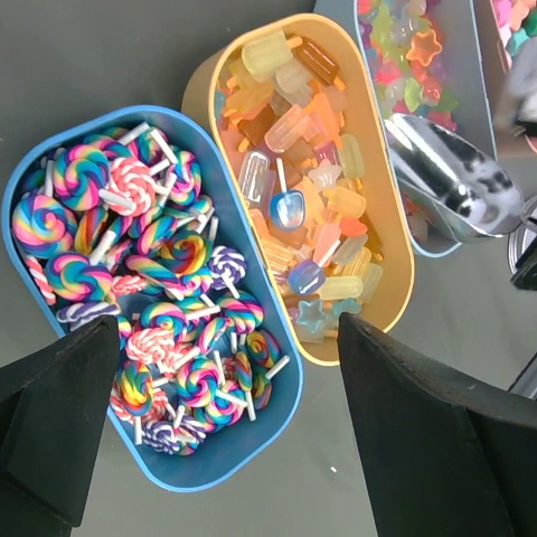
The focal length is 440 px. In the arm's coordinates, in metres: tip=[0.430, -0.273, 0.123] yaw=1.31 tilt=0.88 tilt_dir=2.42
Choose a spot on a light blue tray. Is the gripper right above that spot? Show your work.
Light blue tray: pixel (468, 116)
Going straight down, the gripper lands at: (146, 290)
Error right in the picture ≈ 0.244 m
Error up in the picture ≈ 0.111 m
Picture right, in the arm's axes = (cos(yaw), sin(yaw)) = (cos(1.31), sin(1.31)) = (0.258, 0.966)
Picture up, in the arm's axes = (-sin(yaw), cos(yaw)) = (-0.966, 0.258)
Move = error right × picture right + error up × picture up = 0.244 × (0.258, 0.966) + 0.111 × (-0.966, 0.258) = (-0.044, 0.264) m
Target = tip + move = (0.430, -0.273) + (-0.044, 0.264) = (0.386, -0.009) m
Distance to move = √((-0.044)² + 0.264²) = 0.268 m
Lined up (within 0.02 m)? 0.268 ≥ 0.02, so no
